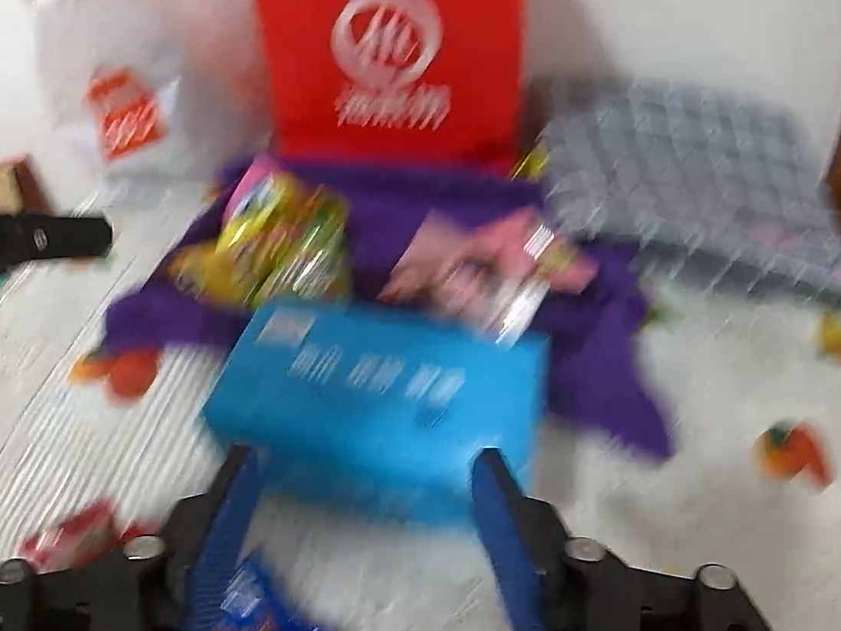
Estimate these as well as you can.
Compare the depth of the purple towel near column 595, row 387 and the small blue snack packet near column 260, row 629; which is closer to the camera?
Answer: The small blue snack packet
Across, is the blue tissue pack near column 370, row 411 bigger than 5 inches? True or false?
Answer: False
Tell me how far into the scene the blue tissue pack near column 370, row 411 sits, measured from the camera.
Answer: About 8.1 inches
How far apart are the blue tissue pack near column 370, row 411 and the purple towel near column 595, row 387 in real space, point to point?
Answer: About 5.1 inches
